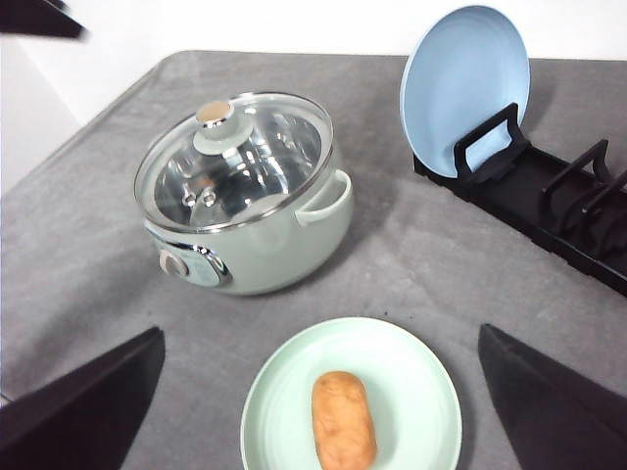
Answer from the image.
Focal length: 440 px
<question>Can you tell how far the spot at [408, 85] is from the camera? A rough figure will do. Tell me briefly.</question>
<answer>I'd estimate 20 inches.</answer>
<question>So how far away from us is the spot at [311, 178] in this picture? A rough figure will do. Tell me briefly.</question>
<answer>18 inches or so.</answer>
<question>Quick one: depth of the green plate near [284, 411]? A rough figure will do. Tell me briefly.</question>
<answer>Close to 17 inches.</answer>
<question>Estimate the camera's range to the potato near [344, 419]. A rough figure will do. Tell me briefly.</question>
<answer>The potato near [344, 419] sits about 15 inches away.</answer>
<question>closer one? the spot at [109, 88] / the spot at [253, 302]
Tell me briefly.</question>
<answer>It looks like the spot at [253, 302] is nearer.</answer>
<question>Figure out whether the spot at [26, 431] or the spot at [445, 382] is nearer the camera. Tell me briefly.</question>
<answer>the spot at [26, 431]</answer>
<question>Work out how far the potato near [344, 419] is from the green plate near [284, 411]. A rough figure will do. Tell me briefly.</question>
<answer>Best guess: 3 inches.</answer>
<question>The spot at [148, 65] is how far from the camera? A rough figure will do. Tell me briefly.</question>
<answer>Estimated at 47 inches.</answer>
